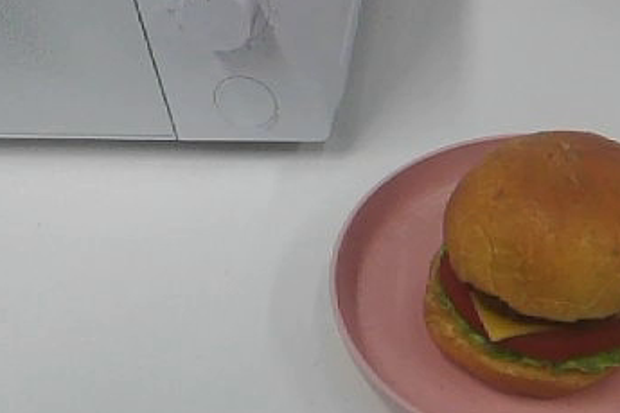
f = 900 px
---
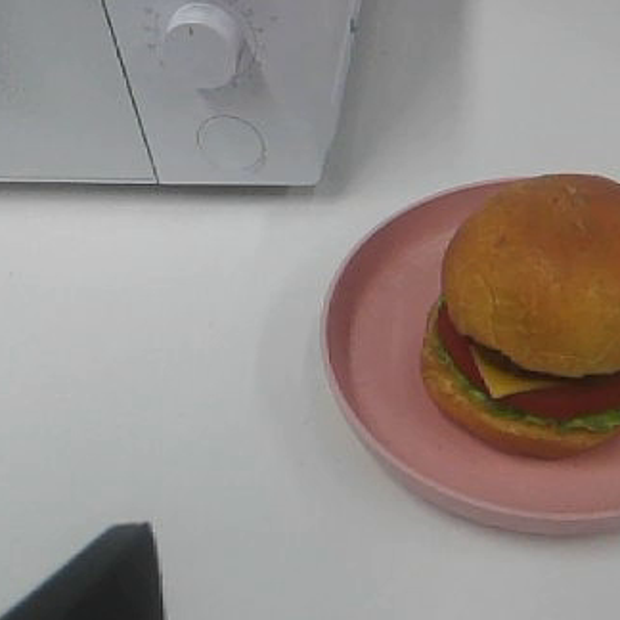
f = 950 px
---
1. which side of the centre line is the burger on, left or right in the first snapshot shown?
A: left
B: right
B: right
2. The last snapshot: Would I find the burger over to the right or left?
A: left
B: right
B: right
